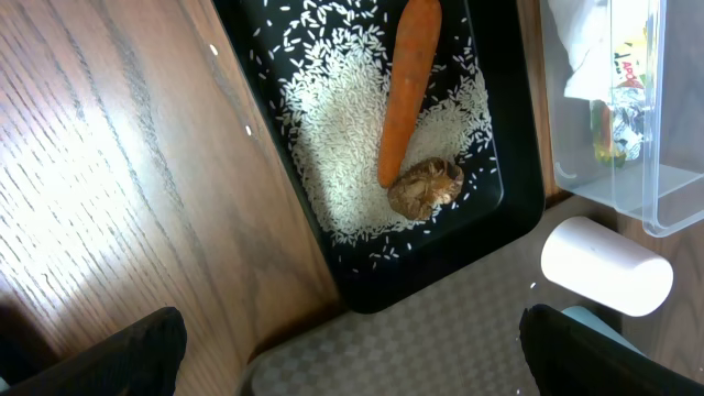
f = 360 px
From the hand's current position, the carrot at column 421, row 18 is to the right.
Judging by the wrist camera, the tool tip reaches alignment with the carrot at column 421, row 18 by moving up.
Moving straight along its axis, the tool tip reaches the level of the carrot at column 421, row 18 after 192 mm.
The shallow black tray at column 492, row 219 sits 329 mm from the camera.
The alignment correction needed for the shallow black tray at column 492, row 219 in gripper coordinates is 127 mm right and 89 mm down.
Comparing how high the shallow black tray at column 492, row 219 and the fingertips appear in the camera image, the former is higher.
